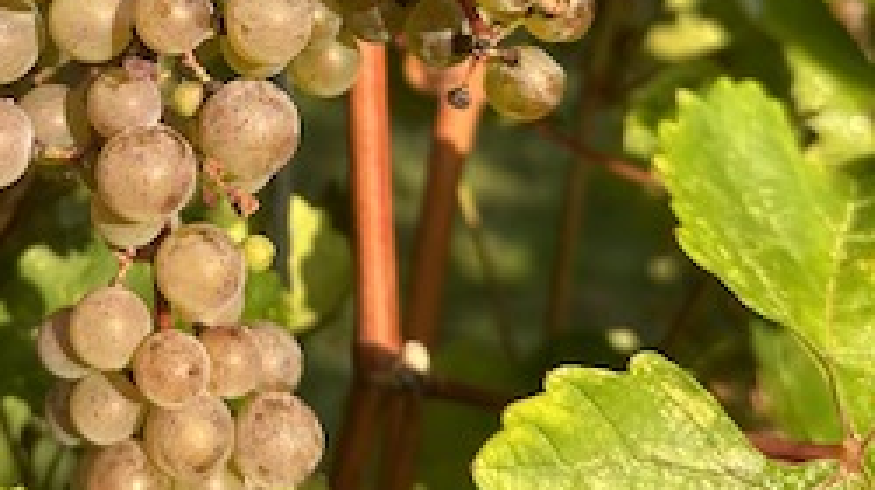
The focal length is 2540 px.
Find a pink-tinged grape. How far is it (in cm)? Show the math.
Pixel: (250, 134)
Endpoints: (229, 187), (264, 82)
Span in the image = √((264 − 229)² + (187 − 82)²) = 111 px
Actual span ≈ 1.4 cm
Depth = focal length × actual span / span in the image = 2540 × 1.4 / 111 = 32.0 cm
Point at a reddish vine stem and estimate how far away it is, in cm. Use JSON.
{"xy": [428, 334], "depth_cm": 43.3}
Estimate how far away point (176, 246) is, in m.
0.320
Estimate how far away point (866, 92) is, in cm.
42.8
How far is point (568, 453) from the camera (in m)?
0.345
